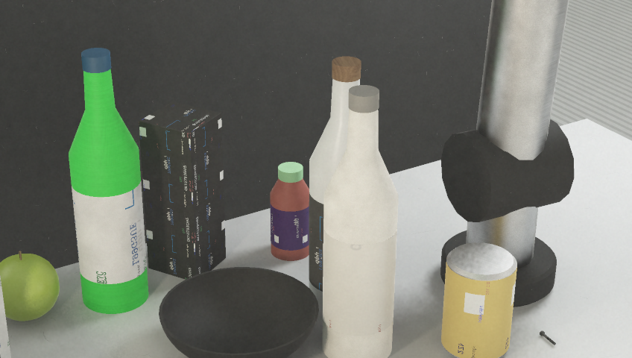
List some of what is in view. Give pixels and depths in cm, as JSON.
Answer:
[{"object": "bowl", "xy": [238, 314], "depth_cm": 132.1}]

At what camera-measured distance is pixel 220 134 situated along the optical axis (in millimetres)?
1366

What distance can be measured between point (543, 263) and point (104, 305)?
0.51 m

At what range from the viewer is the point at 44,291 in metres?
1.29

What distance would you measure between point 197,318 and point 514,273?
352mm

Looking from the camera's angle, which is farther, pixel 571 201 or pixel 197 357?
pixel 571 201

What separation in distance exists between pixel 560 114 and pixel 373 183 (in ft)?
8.12

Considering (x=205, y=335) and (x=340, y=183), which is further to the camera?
(x=205, y=335)

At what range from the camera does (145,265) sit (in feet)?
4.41

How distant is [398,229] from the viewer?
1514mm

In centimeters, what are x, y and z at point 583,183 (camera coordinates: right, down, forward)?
(37.3, 0.6, 163.5)

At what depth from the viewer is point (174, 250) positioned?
1390 mm

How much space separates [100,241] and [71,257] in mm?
459

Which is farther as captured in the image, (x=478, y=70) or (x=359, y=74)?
(x=478, y=70)

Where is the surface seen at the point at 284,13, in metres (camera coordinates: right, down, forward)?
(-0.048, -0.248, 1.763)

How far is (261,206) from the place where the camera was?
188.5 centimetres

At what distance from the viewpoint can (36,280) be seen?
128.7 centimetres

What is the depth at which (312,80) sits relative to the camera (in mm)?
1840
